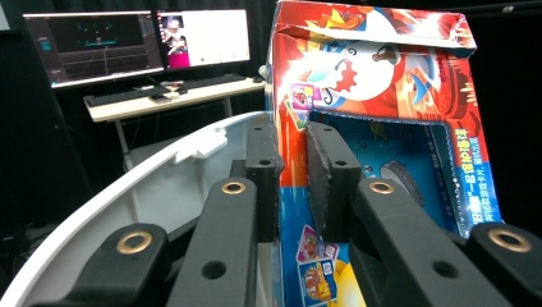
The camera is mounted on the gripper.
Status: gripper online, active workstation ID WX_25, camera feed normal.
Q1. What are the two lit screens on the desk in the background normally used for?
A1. displaying computer output

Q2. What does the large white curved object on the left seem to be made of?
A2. plastic

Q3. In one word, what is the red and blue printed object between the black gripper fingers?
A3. box

Q4. Estimate the camera's range to the spot located at (159, 186). In cm, please. Return JSON.
A4. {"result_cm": 9.7}

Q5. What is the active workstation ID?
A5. WX_25

